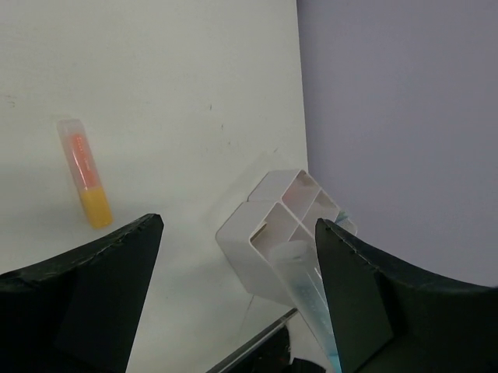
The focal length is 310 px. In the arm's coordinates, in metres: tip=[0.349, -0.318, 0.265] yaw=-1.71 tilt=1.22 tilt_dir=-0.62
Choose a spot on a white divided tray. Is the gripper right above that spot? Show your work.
White divided tray: pixel (282, 210)
Going straight down, the gripper lands at: (50, 220)
Offset right in the image ≈ 0.301 m
Offset up in the image ≈ 0.019 m
Image right, in the arm's axes = (cos(yaw), sin(yaw)) = (cos(-1.71), sin(-1.71)) = (-0.139, -0.990)
Image up, in the arm's axes = (-sin(yaw), cos(yaw)) = (0.990, -0.139)
Move = offset right · image right + offset up · image up = 0.301 · (-0.139, -0.990) + 0.019 · (0.990, -0.139) = (-0.023, -0.301) m
Goal = tip + move = (0.349, -0.318) + (-0.023, -0.301) = (0.326, -0.619) m
Length of the move = √((-0.023)² + (-0.301)²) = 0.302 m
Lined up (within 0.02 m)? 0.302 ≥ 0.02, so no
